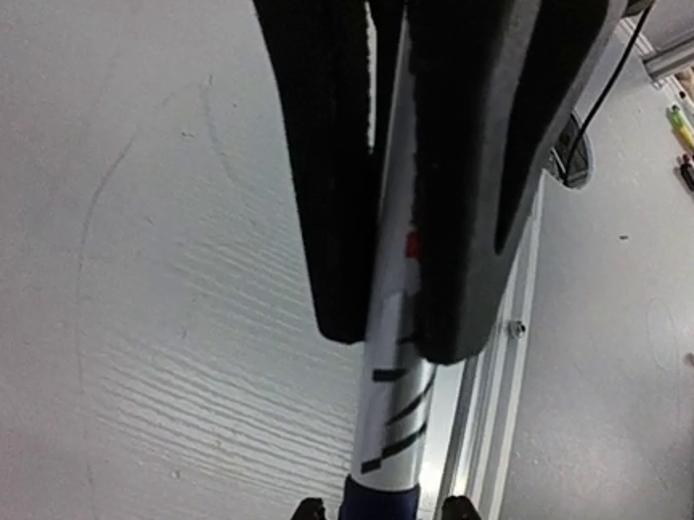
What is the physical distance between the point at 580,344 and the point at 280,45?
372 mm

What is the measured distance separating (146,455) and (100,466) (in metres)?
0.021

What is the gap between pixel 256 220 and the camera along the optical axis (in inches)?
10.47

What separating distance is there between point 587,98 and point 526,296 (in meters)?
0.245

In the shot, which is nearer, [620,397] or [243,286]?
[243,286]

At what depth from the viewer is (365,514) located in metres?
0.071

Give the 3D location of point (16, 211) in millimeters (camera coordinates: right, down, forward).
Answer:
(-139, -19, 202)

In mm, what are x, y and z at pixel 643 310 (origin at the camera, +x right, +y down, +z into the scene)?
(269, 48, 447)

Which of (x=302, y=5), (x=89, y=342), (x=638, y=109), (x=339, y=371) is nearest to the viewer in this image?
(x=302, y=5)

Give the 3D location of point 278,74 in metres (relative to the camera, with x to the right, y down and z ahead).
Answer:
(-0.009, -0.023, 0.065)

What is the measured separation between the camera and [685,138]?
0.624m

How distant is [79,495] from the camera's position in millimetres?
190

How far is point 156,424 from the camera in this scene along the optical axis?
0.216m

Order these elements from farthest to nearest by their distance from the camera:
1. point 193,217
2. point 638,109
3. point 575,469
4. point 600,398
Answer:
point 638,109 > point 600,398 > point 575,469 > point 193,217

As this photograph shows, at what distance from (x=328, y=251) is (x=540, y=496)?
0.321m

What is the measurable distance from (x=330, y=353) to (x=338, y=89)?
21.8 centimetres

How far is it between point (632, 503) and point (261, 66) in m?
0.424

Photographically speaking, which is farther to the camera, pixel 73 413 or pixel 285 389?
pixel 285 389

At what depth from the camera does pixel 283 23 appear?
0.062 meters

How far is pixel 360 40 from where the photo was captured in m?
0.066

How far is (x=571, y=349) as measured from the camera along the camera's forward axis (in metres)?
0.369

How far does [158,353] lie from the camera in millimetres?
224

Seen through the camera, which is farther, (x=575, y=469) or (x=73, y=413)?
(x=575, y=469)
